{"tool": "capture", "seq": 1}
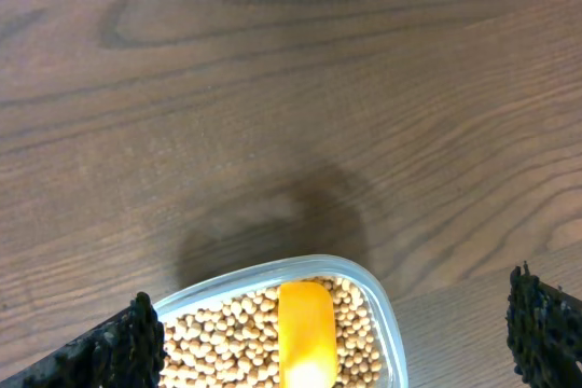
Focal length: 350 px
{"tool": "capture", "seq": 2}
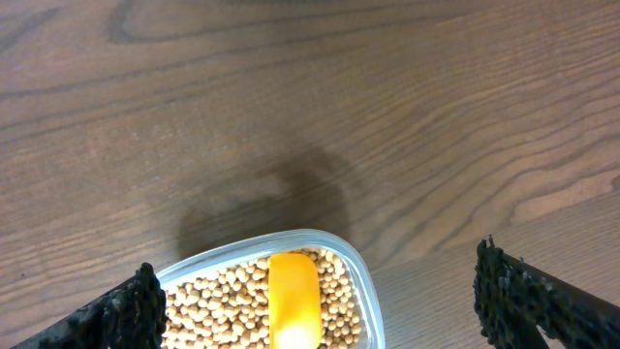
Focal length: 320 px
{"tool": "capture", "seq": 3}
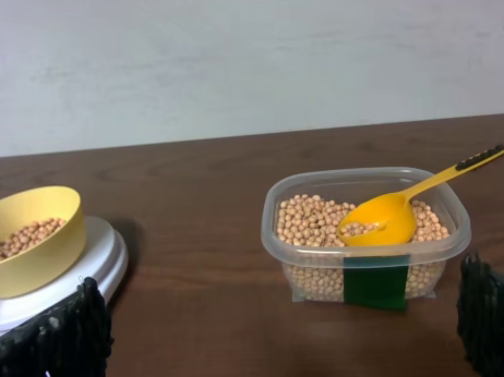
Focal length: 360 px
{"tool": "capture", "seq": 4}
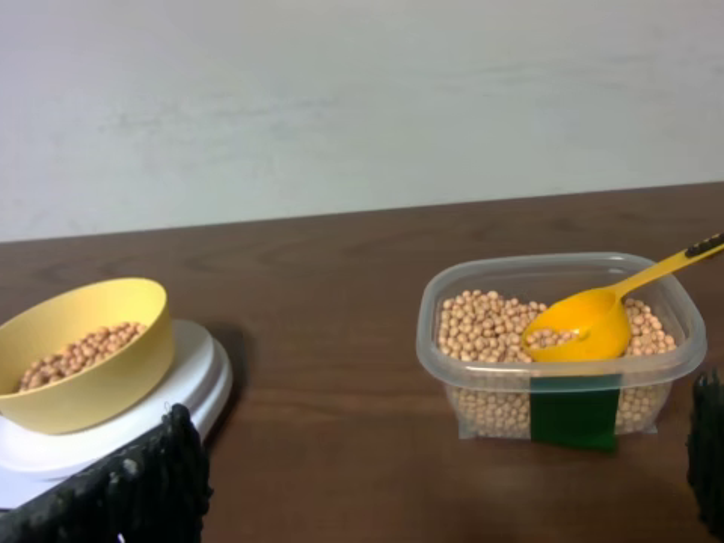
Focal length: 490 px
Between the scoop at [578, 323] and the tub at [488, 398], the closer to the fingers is the tub.
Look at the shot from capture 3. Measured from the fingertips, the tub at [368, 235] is 7.8 in away.
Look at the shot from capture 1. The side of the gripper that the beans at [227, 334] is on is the left.
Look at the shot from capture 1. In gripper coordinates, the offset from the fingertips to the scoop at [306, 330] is 0.3 in left, 2.8 in down and 2.6 in forward.
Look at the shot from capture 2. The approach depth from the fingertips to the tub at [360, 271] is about 3.5 in.
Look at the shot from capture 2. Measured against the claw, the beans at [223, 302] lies left.
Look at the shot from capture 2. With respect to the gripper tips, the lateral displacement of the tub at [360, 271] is 1.4 in right.
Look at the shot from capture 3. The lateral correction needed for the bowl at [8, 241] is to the left.
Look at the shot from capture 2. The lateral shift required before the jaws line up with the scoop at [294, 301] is 0.3 in left.
